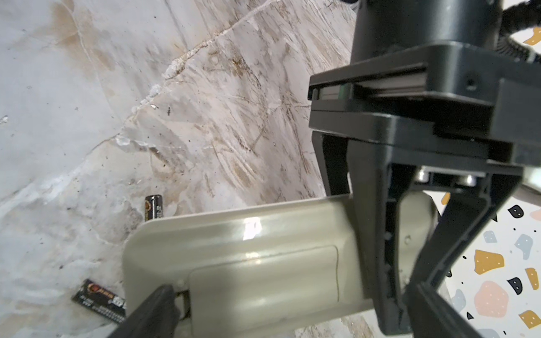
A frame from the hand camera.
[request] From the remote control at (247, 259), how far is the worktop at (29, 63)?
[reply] 6.7 in.
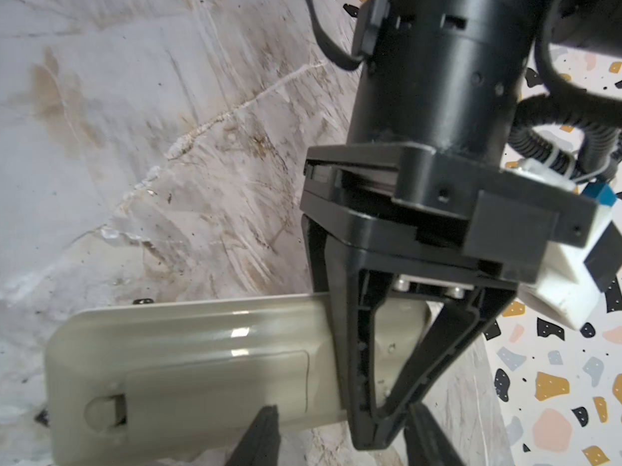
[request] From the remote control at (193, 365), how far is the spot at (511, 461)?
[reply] 23.1 in.
